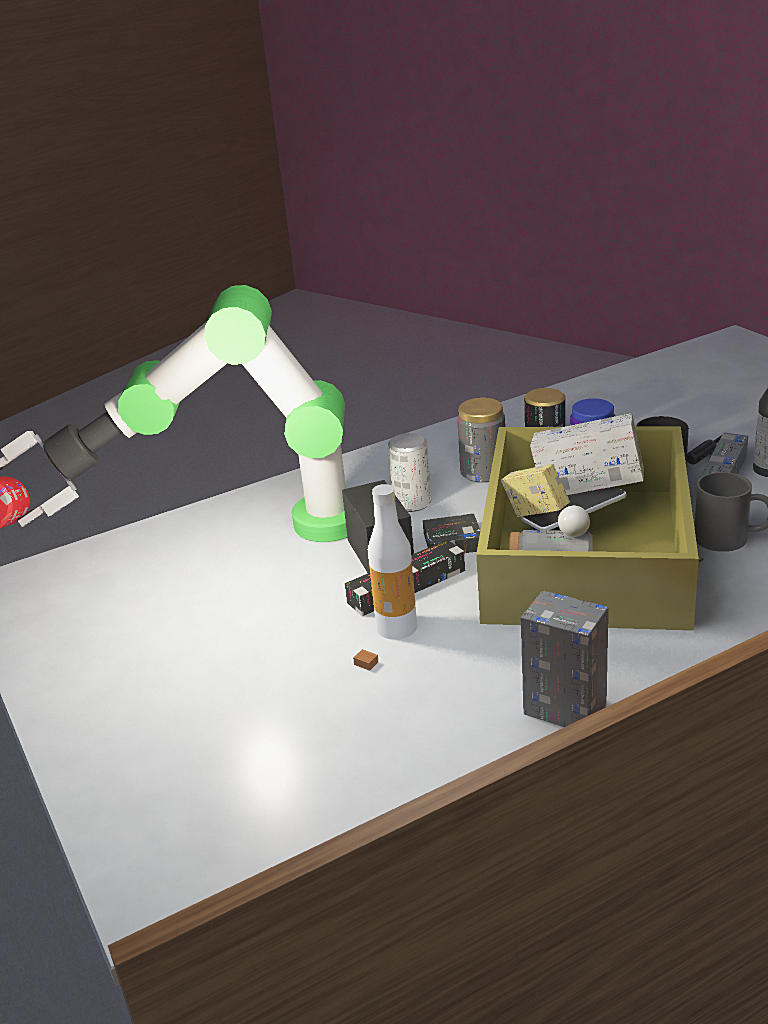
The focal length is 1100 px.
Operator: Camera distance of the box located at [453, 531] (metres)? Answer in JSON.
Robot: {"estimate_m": 1.78}
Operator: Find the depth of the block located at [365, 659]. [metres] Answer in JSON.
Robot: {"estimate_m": 1.53}
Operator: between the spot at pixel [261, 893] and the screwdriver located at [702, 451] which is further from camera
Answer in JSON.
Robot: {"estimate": "screwdriver located at [702, 451]"}
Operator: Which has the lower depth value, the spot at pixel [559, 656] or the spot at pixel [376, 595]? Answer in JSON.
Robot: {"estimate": "spot at pixel [559, 656]"}
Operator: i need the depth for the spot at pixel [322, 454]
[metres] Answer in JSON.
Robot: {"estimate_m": 1.76}
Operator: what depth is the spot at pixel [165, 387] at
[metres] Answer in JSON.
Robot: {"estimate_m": 1.79}
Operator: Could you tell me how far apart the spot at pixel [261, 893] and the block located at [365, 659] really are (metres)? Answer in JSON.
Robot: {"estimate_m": 0.73}
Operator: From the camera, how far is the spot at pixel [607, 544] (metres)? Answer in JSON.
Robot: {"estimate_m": 1.75}
